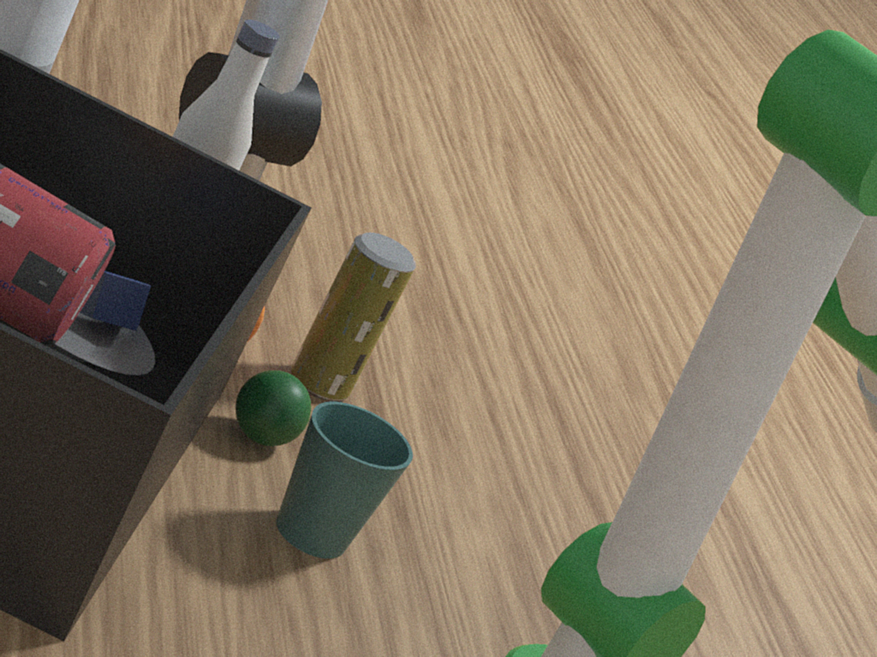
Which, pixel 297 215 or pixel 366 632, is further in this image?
pixel 297 215

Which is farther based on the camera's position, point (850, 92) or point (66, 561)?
point (66, 561)

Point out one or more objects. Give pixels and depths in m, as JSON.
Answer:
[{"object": "cube", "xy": [117, 301], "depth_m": 1.370}, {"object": "cup", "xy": [338, 479], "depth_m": 1.362}]

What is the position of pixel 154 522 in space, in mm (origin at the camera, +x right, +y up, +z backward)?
(-191, -131, -1346)

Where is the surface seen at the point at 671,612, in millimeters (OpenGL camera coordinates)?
(146, -179, -1259)

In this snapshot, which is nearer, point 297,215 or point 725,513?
point 297,215

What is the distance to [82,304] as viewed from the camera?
1.27 m

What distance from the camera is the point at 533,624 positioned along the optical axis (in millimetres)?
1454

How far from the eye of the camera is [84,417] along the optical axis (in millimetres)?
1135

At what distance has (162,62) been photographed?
208.8 centimetres

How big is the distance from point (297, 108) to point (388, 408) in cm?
26.6

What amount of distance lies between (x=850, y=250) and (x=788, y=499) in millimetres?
683

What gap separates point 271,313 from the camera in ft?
5.57

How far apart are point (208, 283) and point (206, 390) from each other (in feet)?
0.61

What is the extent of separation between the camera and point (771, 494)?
184.4cm

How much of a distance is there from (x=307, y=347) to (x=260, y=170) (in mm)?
196

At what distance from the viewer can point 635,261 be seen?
221.8cm

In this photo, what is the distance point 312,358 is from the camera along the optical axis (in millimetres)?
1591
